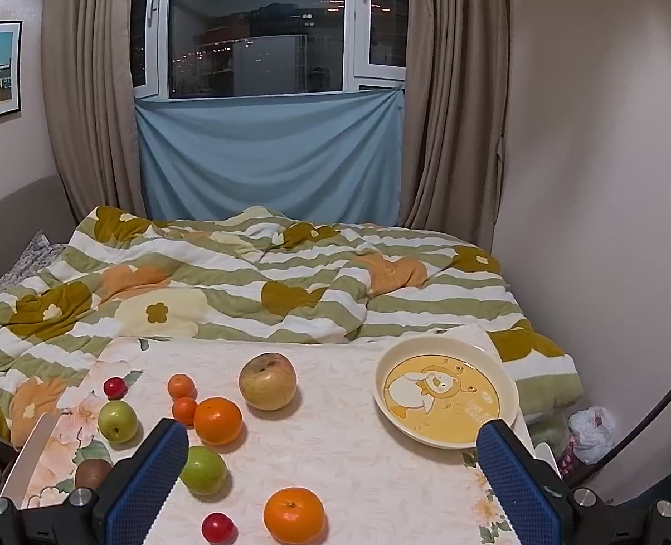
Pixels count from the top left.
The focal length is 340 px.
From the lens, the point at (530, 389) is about 58.1 centimeters away.
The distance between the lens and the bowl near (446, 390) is 43.0 centimeters.
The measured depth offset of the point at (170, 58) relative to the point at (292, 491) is 105.8 centimeters.
